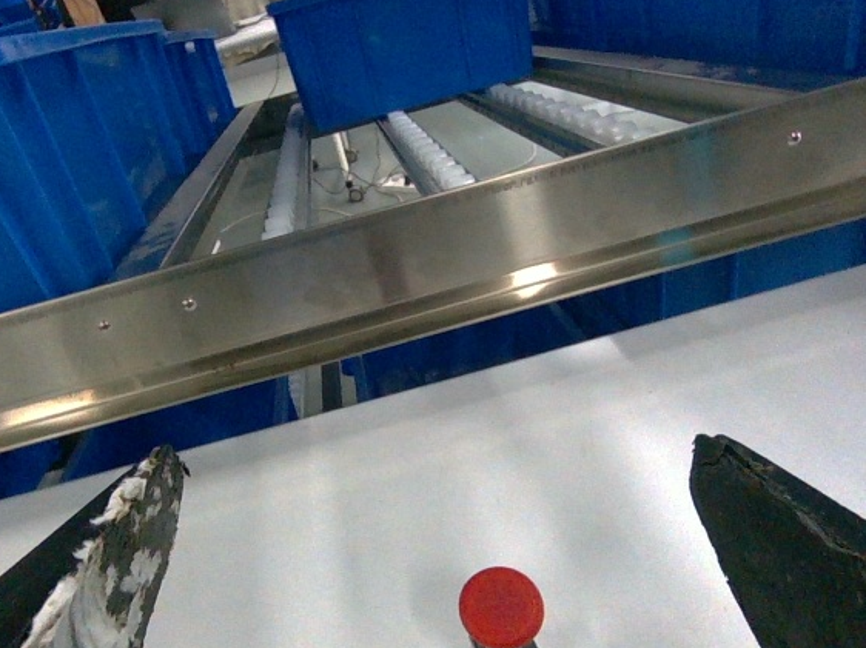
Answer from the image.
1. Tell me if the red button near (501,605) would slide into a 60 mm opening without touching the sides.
yes
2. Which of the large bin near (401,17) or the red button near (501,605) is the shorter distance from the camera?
the red button
